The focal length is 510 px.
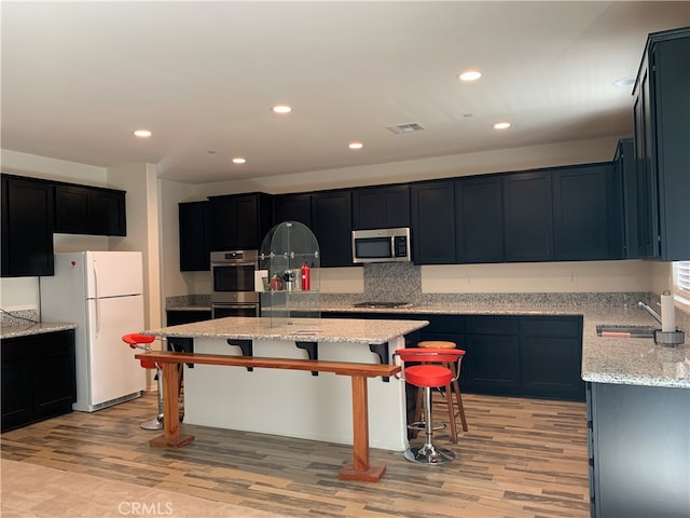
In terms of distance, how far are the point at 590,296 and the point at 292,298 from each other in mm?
3217

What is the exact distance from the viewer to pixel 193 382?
4668 mm

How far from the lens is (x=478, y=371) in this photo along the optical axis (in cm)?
539

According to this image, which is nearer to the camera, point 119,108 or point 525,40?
point 525,40

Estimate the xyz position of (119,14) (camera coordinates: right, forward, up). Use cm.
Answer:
(-109, 247, 118)

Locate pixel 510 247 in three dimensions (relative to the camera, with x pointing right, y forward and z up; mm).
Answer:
(1780, 5523, 122)

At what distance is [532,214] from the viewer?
17.8 ft

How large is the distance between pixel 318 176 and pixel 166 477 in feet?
14.0

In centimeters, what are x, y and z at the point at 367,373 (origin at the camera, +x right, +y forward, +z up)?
(15, 347, -78)

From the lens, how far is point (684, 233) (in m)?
2.27

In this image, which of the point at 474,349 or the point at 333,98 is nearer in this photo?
the point at 333,98

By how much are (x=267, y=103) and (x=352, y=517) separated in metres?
2.86

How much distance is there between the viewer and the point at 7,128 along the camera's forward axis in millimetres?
4340

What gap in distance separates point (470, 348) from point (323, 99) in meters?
3.02

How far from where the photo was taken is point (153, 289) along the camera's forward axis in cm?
599

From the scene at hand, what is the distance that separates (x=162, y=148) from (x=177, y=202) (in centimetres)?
212

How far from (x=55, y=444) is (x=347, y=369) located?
8.51 ft

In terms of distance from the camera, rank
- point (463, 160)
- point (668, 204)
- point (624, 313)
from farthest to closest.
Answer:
point (463, 160)
point (624, 313)
point (668, 204)

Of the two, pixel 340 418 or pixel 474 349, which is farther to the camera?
pixel 474 349

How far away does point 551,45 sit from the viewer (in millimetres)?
2975

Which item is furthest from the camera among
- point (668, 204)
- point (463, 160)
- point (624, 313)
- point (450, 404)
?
point (463, 160)

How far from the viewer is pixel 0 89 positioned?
340cm

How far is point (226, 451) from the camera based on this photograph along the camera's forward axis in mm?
3932
